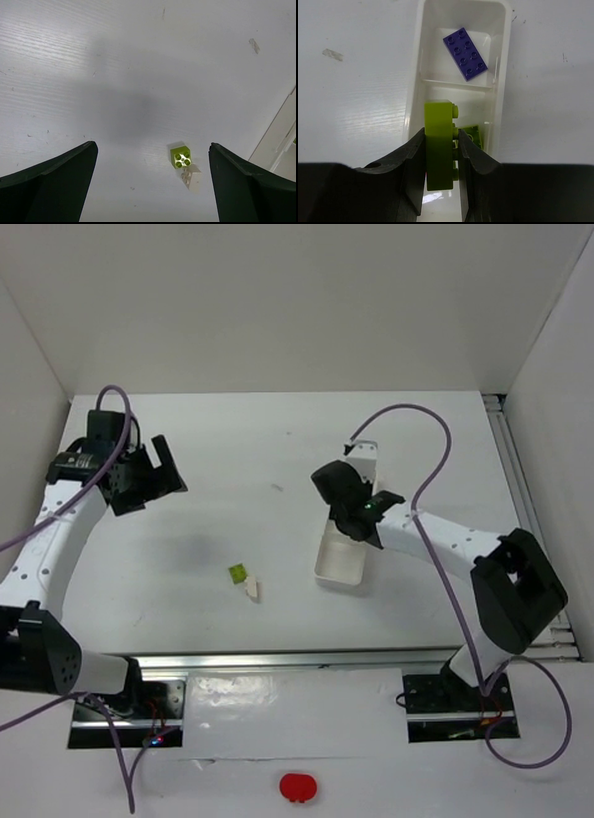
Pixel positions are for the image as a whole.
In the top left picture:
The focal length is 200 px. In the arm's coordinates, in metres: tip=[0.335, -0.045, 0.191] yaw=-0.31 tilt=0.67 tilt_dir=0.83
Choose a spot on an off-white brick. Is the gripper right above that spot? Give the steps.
Off-white brick: pixel (192, 178)
Where the gripper would land: (119, 104)
Error right in the picture ≈ 0.122 m
Error up in the picture ≈ -0.137 m
Picture right, in the arm's axes = (cos(yaw), sin(yaw)) = (cos(-0.31), sin(-0.31)) = (0.952, -0.305)
Picture up, in the arm's axes = (-sin(yaw), cos(yaw)) = (0.305, 0.952)
Move = error right × picture right + error up × picture up = 0.122 × (0.952, -0.305) + (-0.137) × (0.305, 0.952) = (0.074, -0.168) m
Target = tip + move = (0.335, -0.045) + (0.074, -0.168) = (0.409, -0.213) m
Length of the move = √(0.074² + (-0.168)²) = 0.184 m
Lined up (within 0.02 m)? 0.184 ≥ 0.02, so no
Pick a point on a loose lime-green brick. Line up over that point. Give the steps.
Loose lime-green brick: pixel (181, 156)
Where the gripper would land: (119, 104)
Error right in the picture ≈ 0.100 m
Error up in the picture ≈ -0.094 m
Picture right, in the arm's axes = (cos(yaw), sin(yaw)) = (cos(-0.31), sin(-0.31)) = (0.952, -0.305)
Picture up, in the arm's axes = (-sin(yaw), cos(yaw)) = (0.305, 0.952)
Move = error right × picture right + error up × picture up = 0.100 × (0.952, -0.305) + (-0.094) × (0.305, 0.952) = (0.067, -0.120) m
Target = tip + move = (0.335, -0.045) + (0.067, -0.120) = (0.402, -0.165) m
Length of the move = √(0.067² + (-0.120)²) = 0.137 m
Lined up before the move (within 0.02 m)? 0.137 ≥ 0.02, so no
